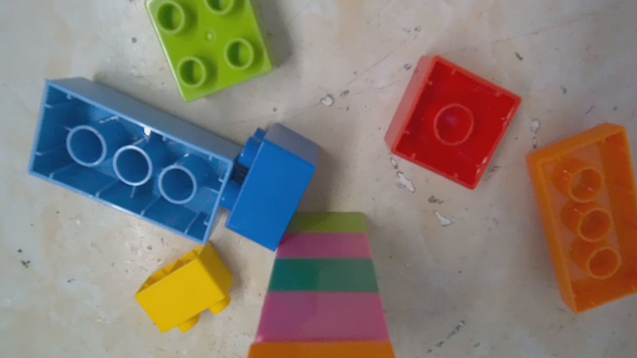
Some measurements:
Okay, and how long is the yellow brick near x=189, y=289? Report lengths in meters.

0.035

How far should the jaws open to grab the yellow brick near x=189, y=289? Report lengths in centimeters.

2.2

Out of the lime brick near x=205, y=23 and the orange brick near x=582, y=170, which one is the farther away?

orange brick

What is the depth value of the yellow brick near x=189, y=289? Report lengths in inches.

6.3

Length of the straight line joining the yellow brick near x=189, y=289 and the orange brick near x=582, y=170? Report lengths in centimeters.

15.6

